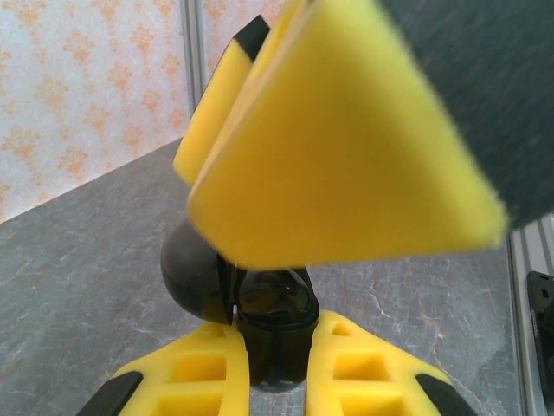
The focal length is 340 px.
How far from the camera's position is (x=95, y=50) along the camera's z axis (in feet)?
1.997

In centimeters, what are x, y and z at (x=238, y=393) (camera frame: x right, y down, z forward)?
(-0.6, 3.1, 5.7)

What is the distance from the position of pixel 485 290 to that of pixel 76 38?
2.441 ft

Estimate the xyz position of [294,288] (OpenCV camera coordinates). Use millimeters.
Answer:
(5, 18, 78)

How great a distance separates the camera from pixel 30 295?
1.338 ft

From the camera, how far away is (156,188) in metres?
0.629

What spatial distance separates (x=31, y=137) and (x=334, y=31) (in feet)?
2.188

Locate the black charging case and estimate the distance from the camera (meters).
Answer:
(275,334), 0.075 meters

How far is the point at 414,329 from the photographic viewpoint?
39.2 cm

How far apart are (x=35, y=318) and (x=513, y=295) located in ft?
1.938

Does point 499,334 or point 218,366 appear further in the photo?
point 499,334

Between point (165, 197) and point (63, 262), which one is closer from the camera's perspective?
point (63, 262)

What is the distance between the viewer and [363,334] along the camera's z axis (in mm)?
74

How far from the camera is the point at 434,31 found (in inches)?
1.21

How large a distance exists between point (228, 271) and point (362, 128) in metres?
0.050

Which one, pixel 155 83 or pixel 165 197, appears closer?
pixel 165 197

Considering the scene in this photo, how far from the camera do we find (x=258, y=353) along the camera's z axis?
7.8 centimetres

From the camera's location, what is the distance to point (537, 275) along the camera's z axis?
46.6 cm
